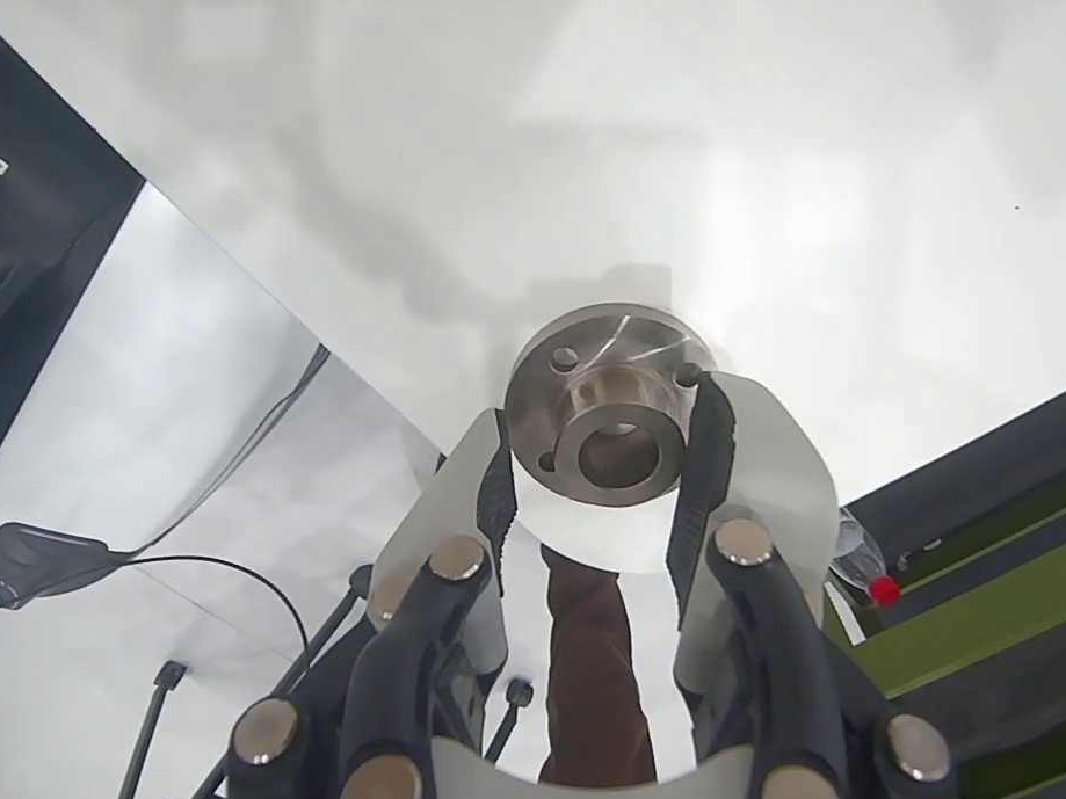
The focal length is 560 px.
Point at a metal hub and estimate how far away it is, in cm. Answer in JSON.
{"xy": [603, 355], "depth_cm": 12.5}
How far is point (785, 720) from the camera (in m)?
0.063
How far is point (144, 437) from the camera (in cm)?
47.5
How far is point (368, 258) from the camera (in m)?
0.123
